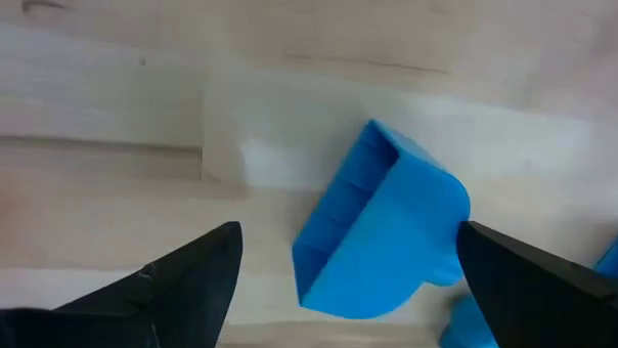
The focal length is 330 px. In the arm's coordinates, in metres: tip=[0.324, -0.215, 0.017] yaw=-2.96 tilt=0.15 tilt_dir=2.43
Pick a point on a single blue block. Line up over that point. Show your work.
Single blue block: at (384, 221)
Where the gripper would land: (358, 238)
Error right in the image ≈ 0.007 m
Error up in the image ≈ 0.009 m
Image right, in the arm's axes = (cos(yaw), sin(yaw)) = (cos(-2.96), sin(-2.96)) = (-0.984, -0.181)
Image up, in the arm's axes = (-sin(yaw), cos(yaw)) = (0.181, -0.984)
Move = error right * image right + error up * image up = 0.007 * (-0.984, -0.181) + 0.009 * (0.181, -0.984) = (-0.005, -0.010) m
New position = tip + move = (0.324, -0.215) + (-0.005, -0.010) = (0.319, -0.225) m
Distance to move = sqrt((-0.005)^2 + (-0.010)^2) = 0.011 m
Lined up already (within 0.02 m)? 0.011 < 0.02, so yes
